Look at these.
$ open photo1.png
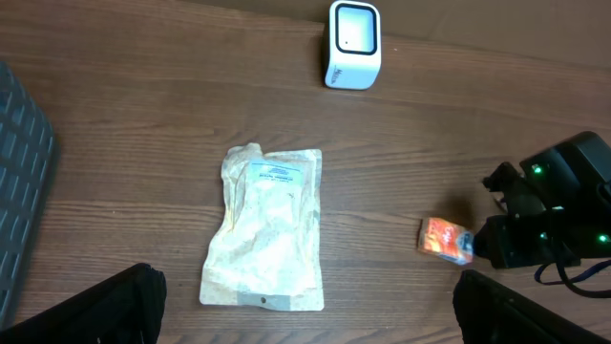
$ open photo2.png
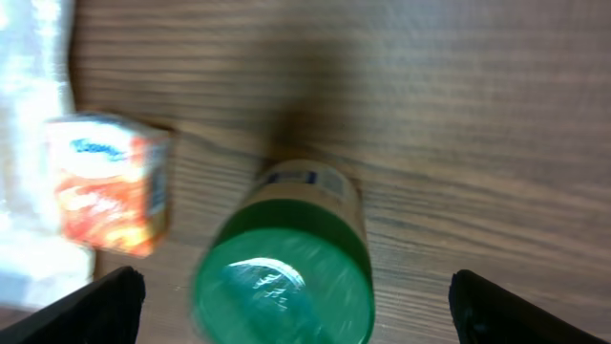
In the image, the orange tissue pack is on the left.
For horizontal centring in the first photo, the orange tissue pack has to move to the left.
